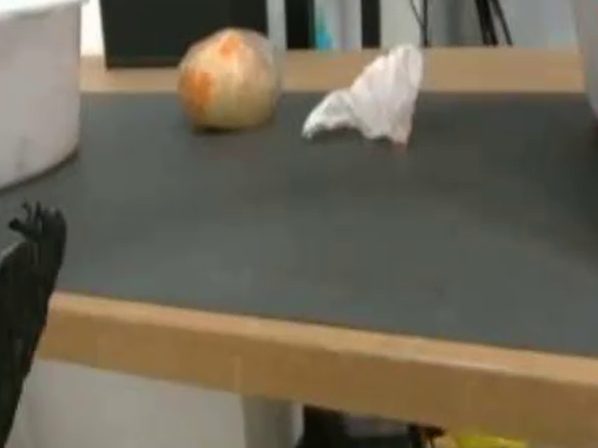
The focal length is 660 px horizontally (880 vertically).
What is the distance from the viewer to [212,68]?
1.779 feet

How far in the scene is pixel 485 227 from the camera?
36.6cm

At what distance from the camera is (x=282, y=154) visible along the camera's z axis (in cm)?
50.4

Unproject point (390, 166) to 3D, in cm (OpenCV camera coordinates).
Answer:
(6.4, -3.1, 46.1)

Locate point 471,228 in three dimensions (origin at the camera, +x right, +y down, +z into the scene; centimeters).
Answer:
(9.5, 0.2, 36.4)

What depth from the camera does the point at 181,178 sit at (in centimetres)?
47.2

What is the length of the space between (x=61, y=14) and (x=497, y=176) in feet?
1.01

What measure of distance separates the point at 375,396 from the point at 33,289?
19.0cm

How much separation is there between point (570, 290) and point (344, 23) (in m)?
1.38

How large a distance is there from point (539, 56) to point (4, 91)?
0.58 meters

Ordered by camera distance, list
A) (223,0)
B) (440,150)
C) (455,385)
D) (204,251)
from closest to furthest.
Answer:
(455,385)
(204,251)
(440,150)
(223,0)

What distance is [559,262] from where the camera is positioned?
32.2 cm

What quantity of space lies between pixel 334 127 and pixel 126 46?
461 mm

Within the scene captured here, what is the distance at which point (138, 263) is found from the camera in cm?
36.0

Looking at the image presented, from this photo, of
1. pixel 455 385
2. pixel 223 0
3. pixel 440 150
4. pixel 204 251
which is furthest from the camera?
pixel 223 0

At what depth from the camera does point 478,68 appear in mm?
727

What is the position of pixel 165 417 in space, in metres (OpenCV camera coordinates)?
(-0.251, 0.271, 1.227)

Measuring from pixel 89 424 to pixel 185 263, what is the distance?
1.05 meters

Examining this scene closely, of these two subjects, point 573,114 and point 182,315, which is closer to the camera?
point 182,315

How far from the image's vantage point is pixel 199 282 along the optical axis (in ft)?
1.10

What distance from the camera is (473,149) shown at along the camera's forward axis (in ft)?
1.57

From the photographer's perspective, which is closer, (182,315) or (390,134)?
(182,315)

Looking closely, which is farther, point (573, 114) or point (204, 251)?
point (573, 114)
